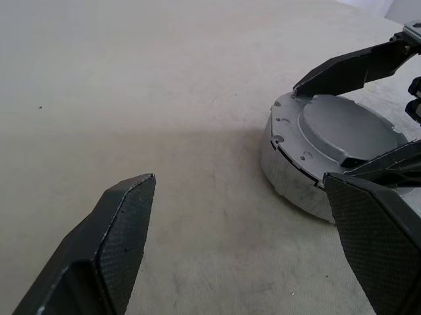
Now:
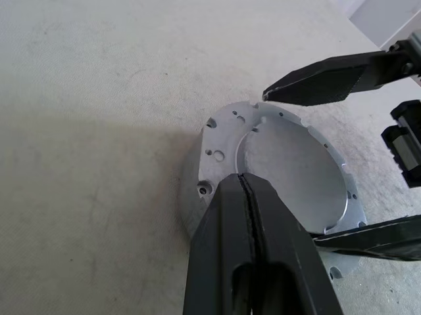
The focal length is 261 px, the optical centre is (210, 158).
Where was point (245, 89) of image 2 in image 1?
hidden
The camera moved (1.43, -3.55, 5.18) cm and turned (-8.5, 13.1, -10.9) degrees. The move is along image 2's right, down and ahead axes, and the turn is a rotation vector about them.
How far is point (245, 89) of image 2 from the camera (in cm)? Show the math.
Match in image 1: hidden, so can't triangulate
Estimated depth ~ 21.0 cm
